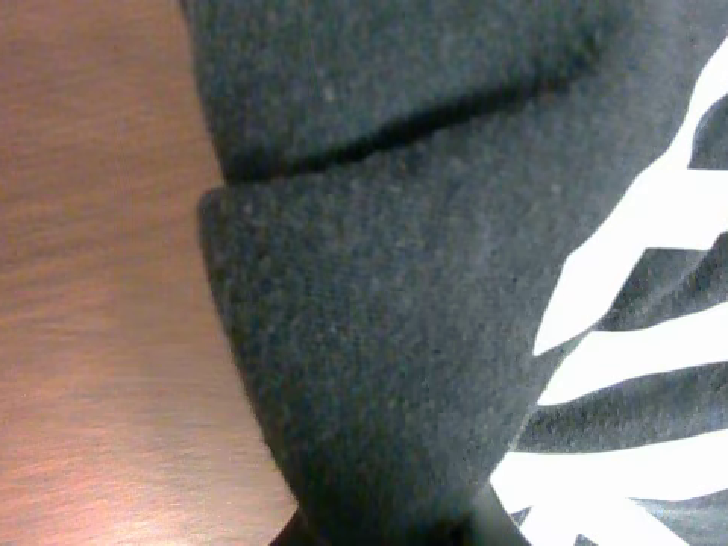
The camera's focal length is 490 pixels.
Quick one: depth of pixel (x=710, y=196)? Roughly 6 in.
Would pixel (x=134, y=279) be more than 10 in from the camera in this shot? Nope.
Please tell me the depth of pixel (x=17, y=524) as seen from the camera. Roughly 6 in.
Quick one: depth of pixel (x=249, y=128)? Roughly 6 in.
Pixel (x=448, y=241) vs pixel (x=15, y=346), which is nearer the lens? Pixel (x=448, y=241).
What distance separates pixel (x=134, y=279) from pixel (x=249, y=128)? Roughly 2 in.
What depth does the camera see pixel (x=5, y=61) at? Roughly 6 in.
